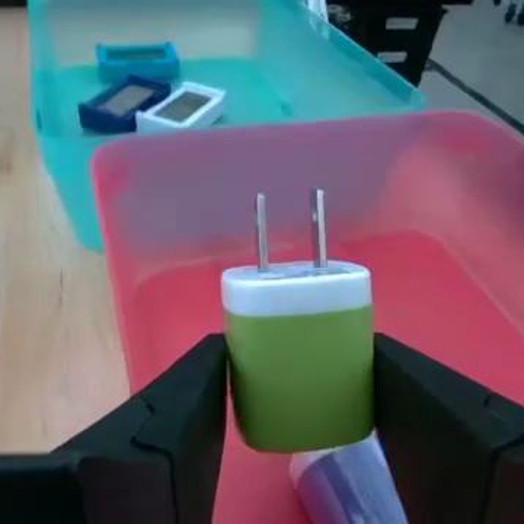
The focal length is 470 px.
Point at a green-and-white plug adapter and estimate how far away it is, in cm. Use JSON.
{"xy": [296, 303], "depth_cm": 8.9}
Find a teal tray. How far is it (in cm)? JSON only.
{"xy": [261, 50], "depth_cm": 40.8}
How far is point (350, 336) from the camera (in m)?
0.09
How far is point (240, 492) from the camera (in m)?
0.16
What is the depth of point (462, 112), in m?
0.22
